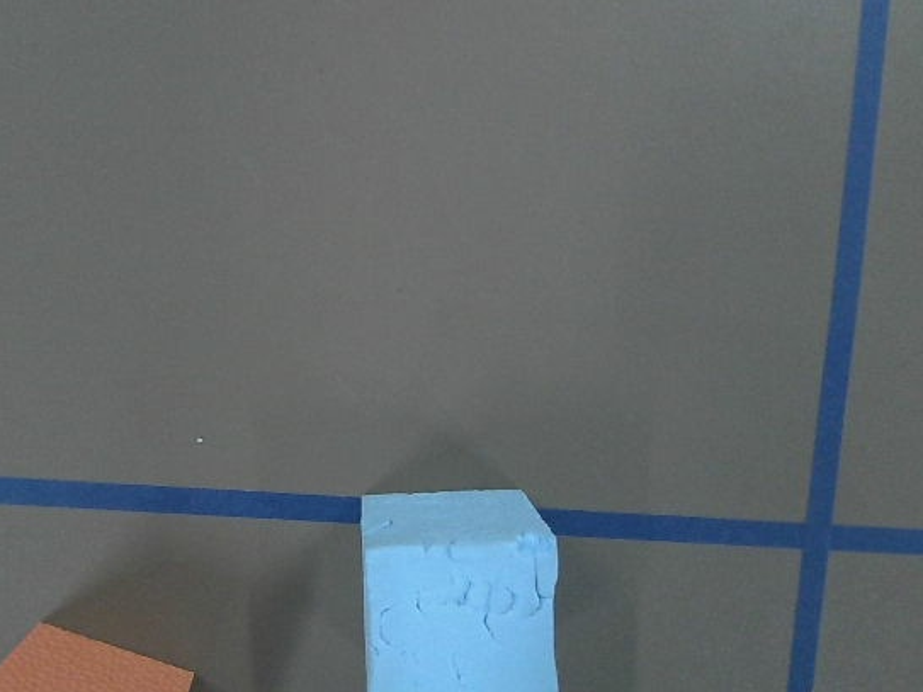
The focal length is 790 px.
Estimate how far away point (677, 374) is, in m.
0.289
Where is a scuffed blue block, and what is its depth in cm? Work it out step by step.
Pixel: (459, 565)
Edges: (366, 619), (552, 612)
Apparent size = sqrt((552 - 366)^2 + (619 - 612)^2) = 186 px
Actual size ≈ 5.4 cm
Distance from the camera = focal length * actual size / apparent size = 790 * 5.4 / 186 = 22.9 cm
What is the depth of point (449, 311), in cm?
28.5
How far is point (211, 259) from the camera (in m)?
0.281
